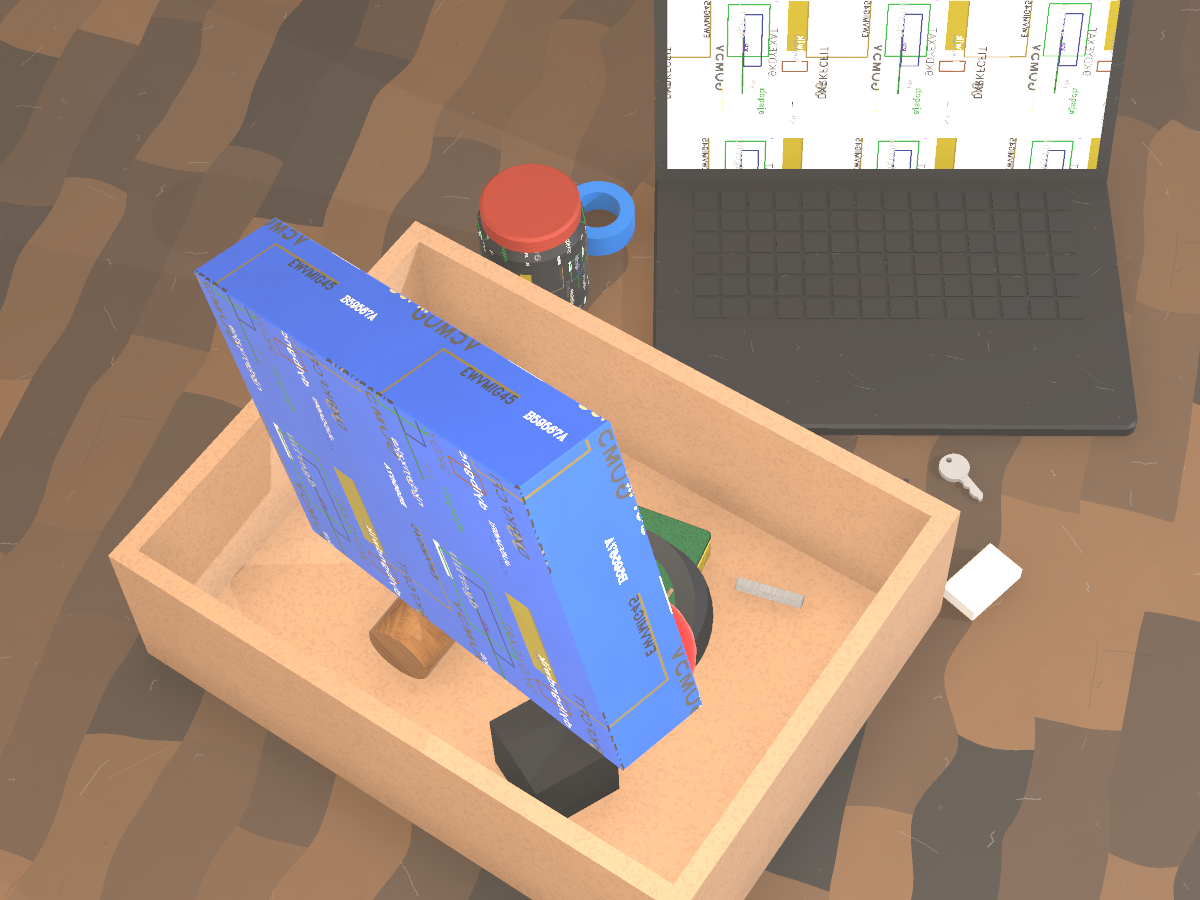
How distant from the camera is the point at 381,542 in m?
1.27

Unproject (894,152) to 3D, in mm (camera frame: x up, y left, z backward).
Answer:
(209, -207, -1589)

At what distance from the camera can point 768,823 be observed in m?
1.28

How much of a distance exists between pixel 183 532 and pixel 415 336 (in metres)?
0.28

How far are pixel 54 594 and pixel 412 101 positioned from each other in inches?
18.35

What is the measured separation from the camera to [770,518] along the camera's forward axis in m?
1.44

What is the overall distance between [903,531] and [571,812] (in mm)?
260

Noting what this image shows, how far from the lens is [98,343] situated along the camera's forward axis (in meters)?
1.56

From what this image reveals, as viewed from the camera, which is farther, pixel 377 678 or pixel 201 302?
pixel 201 302

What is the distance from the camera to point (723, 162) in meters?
1.60

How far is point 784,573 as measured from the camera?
1440 mm

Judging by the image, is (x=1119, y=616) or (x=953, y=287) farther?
(x=953, y=287)

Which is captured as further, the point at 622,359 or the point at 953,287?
the point at 953,287

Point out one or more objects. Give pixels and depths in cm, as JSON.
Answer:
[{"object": "box", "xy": [459, 486], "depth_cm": 110.7}]

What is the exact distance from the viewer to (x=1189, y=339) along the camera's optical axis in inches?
60.44

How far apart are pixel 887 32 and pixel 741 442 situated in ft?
1.08

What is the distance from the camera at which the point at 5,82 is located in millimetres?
1694

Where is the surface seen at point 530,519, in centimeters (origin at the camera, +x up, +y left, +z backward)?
(-3.2, 3.2, -105.6)
